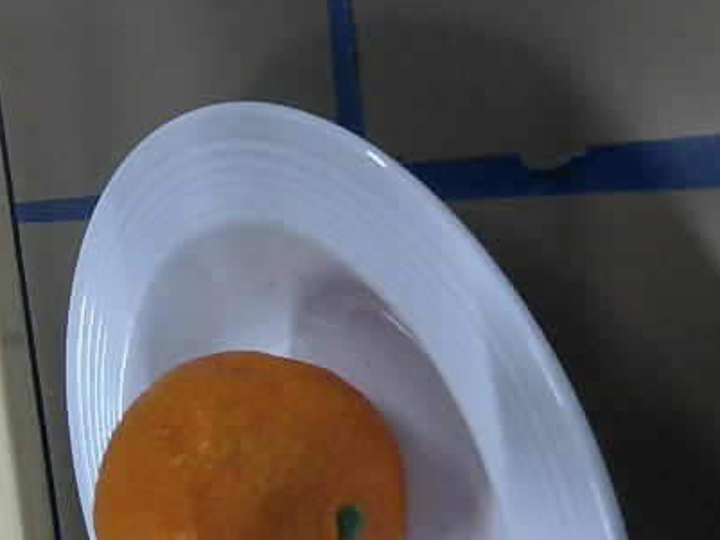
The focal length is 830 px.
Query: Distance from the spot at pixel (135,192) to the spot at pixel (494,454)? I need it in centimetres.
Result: 13.8 centimetres
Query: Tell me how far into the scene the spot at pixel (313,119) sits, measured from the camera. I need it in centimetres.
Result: 18.4 centimetres
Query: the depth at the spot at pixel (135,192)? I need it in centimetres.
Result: 24.7 centimetres
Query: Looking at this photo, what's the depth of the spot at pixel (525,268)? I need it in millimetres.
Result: 188 millimetres
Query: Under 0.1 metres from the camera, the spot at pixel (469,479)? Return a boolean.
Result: false
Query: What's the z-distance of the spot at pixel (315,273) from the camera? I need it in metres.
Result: 0.213 metres
